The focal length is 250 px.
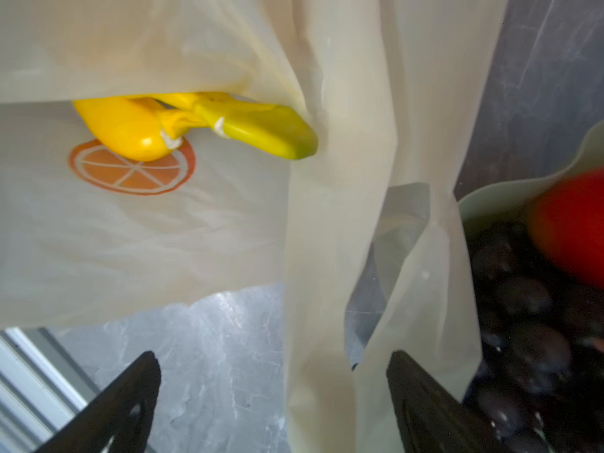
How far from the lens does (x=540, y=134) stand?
0.190 m

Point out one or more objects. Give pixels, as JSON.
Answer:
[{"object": "dish", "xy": [590, 149]}]

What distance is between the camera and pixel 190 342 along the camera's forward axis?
0.659 ft

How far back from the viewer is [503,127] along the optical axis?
186 millimetres

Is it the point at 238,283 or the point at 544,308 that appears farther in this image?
the point at 238,283

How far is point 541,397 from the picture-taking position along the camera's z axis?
13.4 centimetres

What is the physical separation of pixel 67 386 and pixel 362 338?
0.252 m

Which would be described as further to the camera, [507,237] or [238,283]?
[238,283]

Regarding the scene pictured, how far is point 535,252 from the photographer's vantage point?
141 millimetres

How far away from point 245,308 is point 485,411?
0.493ft

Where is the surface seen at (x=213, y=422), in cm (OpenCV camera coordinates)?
(-7.9, 16.3, 22.3)

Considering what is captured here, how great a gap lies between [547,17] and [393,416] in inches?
9.40

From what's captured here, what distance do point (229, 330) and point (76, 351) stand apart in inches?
4.98

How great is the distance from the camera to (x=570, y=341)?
0.393 ft

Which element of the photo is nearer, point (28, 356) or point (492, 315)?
point (492, 315)

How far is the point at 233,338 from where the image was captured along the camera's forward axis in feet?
0.670

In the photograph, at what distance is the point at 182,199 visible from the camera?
0.169m

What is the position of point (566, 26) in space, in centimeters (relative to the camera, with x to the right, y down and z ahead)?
(16.6, -11.8, 17.5)
